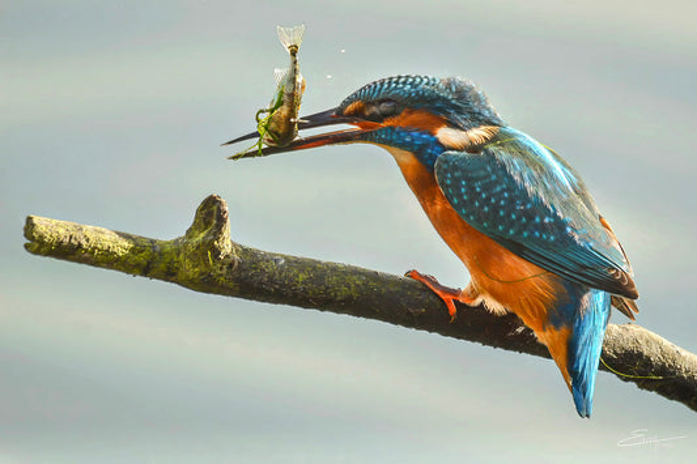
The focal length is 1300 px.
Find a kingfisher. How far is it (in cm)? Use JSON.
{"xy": [494, 213], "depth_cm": 39.1}
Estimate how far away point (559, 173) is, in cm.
40.4
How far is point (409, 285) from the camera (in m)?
0.409
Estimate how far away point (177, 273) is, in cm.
37.8
